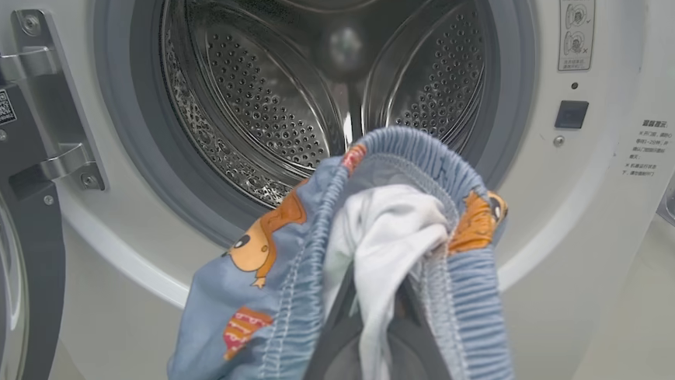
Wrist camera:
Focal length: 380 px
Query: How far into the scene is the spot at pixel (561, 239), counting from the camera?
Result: 12 inches.
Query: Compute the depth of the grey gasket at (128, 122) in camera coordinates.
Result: 12 inches.
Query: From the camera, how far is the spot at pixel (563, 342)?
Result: 14 inches.
